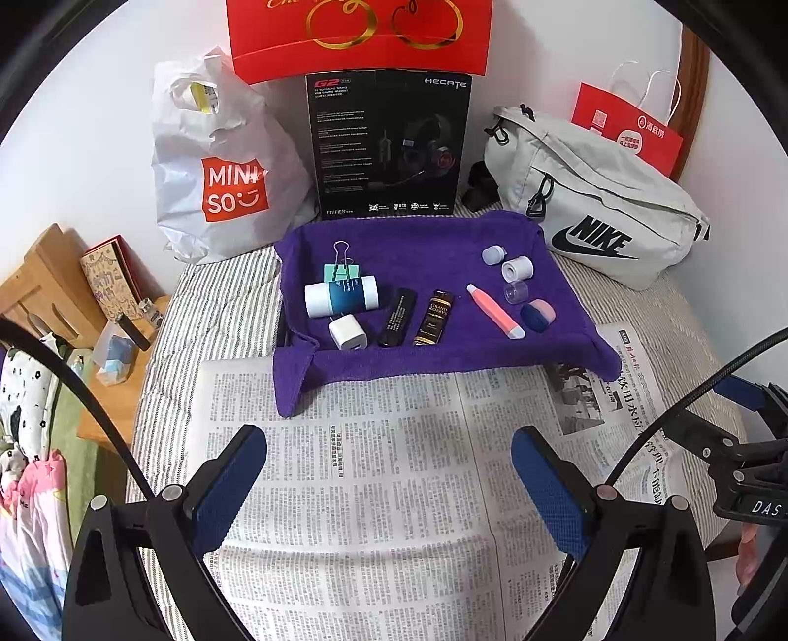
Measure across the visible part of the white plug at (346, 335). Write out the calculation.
Actual size ≈ 2.8 cm
Endpoints: (334, 341), (362, 328)
Apparent size = √((362 − 334)² + (341 − 328)²) = 31 px
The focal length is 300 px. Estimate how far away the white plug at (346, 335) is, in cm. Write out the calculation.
Distance from the camera = focal length × actual size / apparent size = 300 × 2.8 / 31 = 27.1 cm
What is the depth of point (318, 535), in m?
0.20
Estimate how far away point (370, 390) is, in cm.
28.3
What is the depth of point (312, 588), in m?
0.17
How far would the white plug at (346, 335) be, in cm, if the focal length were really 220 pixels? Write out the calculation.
Distance from the camera = focal length × actual size / apparent size = 220 × 2.8 / 31 = 19.9 cm
